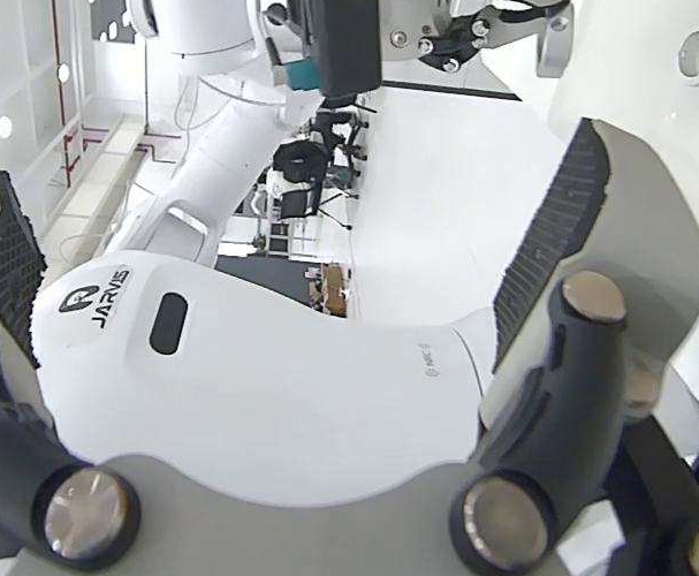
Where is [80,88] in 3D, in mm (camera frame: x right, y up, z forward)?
(-3322, 2320, 6086)

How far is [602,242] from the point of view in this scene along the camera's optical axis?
0.08 metres

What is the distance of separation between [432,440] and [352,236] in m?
5.08

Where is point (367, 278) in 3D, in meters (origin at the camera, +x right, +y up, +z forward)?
(0.092, 0.079, 4.951)

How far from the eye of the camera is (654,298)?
8.2 centimetres

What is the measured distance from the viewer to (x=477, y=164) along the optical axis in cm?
288.2

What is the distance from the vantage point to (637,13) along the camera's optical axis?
1.655 feet

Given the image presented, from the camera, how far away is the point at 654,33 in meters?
0.48

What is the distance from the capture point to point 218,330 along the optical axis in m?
0.48

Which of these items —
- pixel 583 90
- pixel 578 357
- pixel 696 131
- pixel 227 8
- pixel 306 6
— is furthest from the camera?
pixel 583 90

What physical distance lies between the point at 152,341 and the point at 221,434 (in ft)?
0.31

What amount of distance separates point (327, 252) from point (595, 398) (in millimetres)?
5613

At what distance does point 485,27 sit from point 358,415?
0.30 m

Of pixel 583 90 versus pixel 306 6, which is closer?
pixel 306 6

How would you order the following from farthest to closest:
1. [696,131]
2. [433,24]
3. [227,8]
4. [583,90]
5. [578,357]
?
1. [583,90]
2. [696,131]
3. [227,8]
4. [433,24]
5. [578,357]

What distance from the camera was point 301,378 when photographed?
470 mm

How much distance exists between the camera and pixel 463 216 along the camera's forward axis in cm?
306.9

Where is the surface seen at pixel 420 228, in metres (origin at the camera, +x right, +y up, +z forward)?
(0.427, 0.382, 3.764)

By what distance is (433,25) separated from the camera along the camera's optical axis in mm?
310

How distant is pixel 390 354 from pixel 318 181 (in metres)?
4.01

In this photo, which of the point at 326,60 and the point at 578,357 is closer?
the point at 578,357

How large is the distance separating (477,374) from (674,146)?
0.26 meters

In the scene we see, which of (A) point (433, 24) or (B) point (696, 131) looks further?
(B) point (696, 131)
